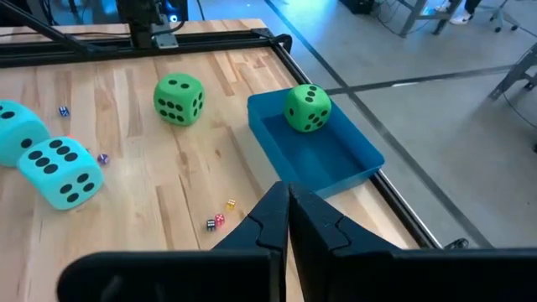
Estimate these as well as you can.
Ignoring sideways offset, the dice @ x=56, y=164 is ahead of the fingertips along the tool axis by 10.2in.
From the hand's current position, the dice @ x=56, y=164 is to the left.
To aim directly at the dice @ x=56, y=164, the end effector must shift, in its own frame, down.
